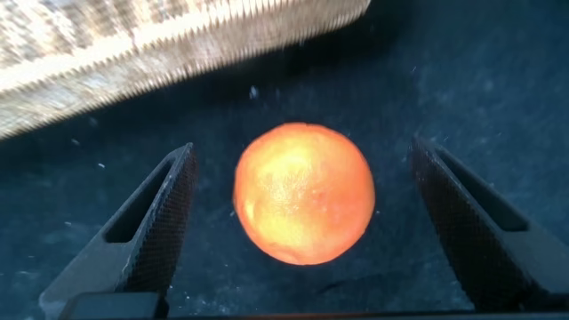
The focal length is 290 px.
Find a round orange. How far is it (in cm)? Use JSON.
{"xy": [305, 191], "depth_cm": 12.2}
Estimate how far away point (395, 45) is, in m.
0.19
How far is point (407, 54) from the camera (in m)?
0.19
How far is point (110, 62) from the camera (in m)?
0.12
